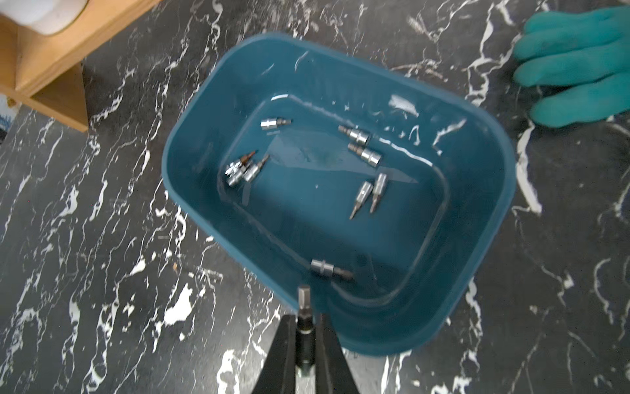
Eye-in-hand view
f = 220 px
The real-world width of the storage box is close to 16.7 centimetres.
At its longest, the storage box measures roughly 24.8 centimetres.
